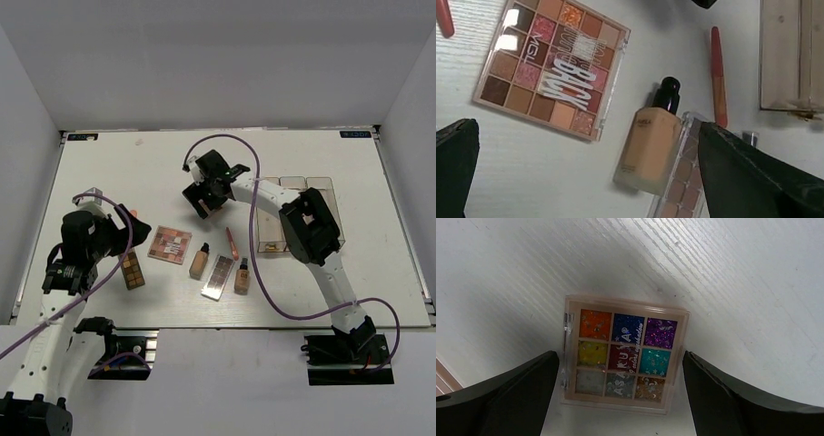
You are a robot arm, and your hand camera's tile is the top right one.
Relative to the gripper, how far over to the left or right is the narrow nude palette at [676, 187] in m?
Right by 0.076 meters

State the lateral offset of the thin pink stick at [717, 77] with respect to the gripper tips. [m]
Right by 0.123 meters

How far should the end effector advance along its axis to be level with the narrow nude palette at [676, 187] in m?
Approx. 0.082 meters

